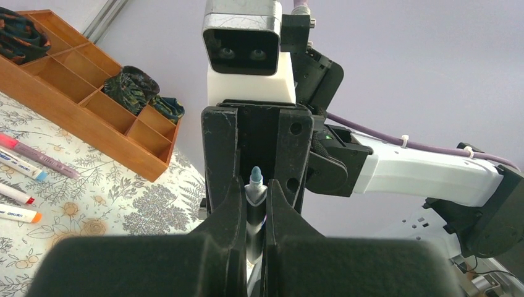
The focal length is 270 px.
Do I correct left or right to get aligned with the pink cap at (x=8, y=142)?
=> left
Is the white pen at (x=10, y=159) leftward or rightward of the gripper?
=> left
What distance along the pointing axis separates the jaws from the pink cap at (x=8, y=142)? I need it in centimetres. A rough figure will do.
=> 14 centimeters
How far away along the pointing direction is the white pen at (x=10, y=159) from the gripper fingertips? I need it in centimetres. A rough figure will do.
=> 11 centimeters
